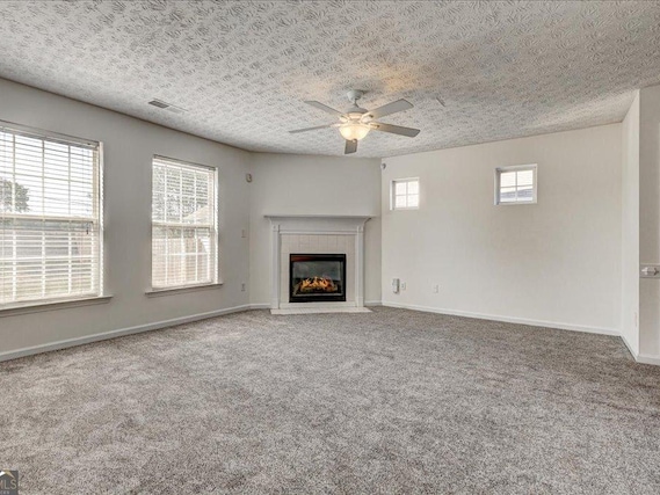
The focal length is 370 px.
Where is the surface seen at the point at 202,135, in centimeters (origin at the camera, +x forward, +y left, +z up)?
(511, 177, 156)

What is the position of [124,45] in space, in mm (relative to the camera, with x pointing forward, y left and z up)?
(2753, 1542, 1515)

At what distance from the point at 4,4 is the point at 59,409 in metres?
2.60

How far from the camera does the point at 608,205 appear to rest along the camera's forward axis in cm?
472

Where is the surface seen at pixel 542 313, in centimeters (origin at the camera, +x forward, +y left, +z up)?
(516, -284, -89)

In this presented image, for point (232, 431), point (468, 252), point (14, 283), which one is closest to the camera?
point (232, 431)

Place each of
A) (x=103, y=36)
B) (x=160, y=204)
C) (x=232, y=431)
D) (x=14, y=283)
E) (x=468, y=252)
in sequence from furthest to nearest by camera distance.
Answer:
(x=468, y=252) → (x=160, y=204) → (x=14, y=283) → (x=103, y=36) → (x=232, y=431)

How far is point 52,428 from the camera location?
2148 mm

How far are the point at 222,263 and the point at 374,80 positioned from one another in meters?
3.49

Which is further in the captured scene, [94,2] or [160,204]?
[160,204]

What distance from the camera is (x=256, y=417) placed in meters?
2.34

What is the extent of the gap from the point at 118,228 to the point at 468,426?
4025mm

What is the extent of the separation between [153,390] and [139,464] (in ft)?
3.26

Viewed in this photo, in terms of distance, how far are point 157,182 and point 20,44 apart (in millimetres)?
2117

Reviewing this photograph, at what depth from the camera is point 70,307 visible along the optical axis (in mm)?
3822

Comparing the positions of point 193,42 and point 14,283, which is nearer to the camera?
point 193,42

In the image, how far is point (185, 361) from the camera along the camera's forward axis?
11.3ft

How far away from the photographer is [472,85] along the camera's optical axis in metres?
3.51

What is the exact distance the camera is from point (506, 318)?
540cm

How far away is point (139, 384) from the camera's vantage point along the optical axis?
2.85 metres

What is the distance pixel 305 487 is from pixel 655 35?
3.60 m

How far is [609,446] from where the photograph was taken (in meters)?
2.10
